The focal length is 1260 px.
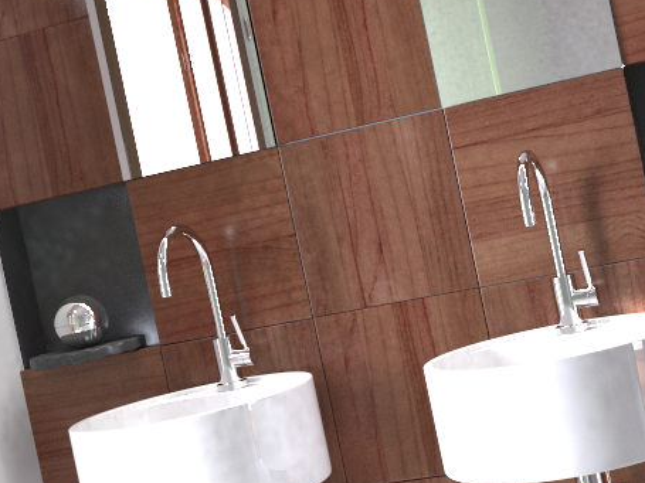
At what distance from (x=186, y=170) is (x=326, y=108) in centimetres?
30

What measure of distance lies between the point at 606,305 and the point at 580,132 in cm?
29

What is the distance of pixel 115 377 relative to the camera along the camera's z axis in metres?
2.44

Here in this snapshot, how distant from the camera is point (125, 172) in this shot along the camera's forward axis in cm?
239

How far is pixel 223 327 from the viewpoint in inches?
90.2

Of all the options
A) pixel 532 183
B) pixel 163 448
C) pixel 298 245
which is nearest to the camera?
pixel 163 448

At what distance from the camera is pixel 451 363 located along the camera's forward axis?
2.04 m

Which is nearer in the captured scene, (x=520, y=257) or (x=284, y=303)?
(x=520, y=257)

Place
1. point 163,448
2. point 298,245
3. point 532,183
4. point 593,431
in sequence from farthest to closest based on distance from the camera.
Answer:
point 298,245, point 532,183, point 163,448, point 593,431

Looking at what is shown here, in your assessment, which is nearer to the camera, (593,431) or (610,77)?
(593,431)

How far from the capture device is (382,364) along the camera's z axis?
2.25m

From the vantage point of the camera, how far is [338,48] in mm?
2226

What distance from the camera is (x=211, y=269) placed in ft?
7.51

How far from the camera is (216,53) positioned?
2.30 metres

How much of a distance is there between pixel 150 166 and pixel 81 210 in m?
0.27

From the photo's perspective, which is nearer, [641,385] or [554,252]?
[641,385]

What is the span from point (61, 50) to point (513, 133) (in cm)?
89

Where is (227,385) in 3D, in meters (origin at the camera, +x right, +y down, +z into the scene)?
(-0.17, 0.26, 2.27)

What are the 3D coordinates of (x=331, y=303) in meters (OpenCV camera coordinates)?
(0.02, 0.11, 2.27)

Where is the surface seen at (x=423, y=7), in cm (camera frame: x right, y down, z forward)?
(17, -40, 216)

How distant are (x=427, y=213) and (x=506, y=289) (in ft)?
0.63

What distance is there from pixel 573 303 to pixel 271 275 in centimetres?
57

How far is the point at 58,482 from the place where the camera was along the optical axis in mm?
2501
